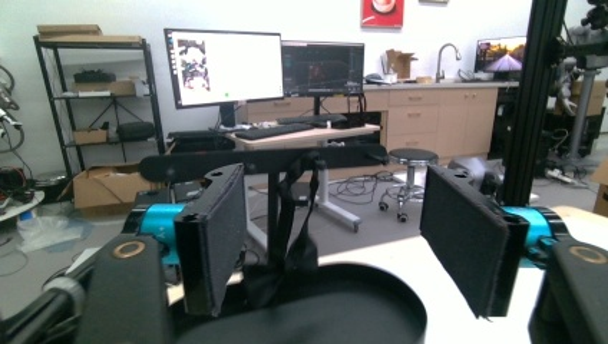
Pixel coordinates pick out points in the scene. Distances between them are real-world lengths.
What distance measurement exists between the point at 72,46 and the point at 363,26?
2517 mm

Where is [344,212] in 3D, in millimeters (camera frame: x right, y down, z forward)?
(277, 278, 2055)

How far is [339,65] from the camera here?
187.5 centimetres

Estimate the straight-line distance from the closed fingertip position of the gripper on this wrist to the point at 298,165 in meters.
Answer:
0.19

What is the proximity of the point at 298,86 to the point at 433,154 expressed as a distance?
96.3cm

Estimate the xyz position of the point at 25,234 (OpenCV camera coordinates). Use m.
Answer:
(-1.657, 0.380, 1.838)

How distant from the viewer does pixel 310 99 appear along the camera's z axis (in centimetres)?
255.6

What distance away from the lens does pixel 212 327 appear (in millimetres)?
335

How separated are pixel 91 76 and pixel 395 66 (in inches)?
108.62

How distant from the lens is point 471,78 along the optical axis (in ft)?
11.48

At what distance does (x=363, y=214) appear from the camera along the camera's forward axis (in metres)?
2.18

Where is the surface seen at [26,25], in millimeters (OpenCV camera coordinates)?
(-2095, -1105, 2343)

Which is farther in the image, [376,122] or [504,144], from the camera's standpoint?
[504,144]

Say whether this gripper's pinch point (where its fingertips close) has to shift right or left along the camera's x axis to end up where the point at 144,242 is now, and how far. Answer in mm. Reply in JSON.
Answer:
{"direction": "left", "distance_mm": 44}

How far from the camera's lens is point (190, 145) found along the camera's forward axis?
258.4 cm

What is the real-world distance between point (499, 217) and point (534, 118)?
148.6 cm

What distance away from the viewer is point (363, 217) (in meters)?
2.12

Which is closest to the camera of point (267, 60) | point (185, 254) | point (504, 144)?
point (185, 254)

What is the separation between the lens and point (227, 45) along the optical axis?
1543 mm

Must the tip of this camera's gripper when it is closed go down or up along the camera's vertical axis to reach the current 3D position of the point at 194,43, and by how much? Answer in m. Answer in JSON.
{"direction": "up", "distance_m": 0.607}

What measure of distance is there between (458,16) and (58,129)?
12.835 feet

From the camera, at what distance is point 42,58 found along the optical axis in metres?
2.16

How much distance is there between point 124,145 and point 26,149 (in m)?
0.71

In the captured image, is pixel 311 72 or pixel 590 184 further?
pixel 590 184

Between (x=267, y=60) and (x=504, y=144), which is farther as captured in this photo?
(x=504, y=144)

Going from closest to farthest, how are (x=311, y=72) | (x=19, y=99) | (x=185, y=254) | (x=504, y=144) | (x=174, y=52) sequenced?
(x=185, y=254), (x=174, y=52), (x=311, y=72), (x=19, y=99), (x=504, y=144)

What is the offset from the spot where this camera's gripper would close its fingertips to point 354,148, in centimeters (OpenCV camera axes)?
(4.3, -3.0, 21.1)
